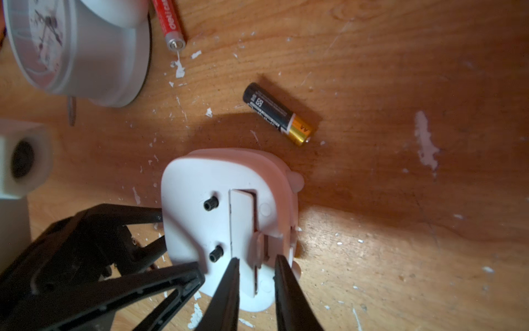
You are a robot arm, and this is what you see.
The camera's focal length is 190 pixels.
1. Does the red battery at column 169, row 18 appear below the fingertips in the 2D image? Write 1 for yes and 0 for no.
0.
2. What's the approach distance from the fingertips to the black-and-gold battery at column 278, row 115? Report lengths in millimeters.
Around 49mm forward.
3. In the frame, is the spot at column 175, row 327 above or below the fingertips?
In the frame, the spot at column 175, row 327 is below the fingertips.
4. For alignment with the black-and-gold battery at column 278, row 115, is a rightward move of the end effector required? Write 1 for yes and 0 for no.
1
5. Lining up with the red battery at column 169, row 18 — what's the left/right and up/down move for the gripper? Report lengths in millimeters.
68mm to the left and 115mm up.
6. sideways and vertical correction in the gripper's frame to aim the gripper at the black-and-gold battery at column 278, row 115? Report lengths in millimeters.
You'd move 11mm to the right and 61mm up.
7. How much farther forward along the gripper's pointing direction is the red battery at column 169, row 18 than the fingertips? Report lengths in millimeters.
Roughly 104mm ahead of the tips.
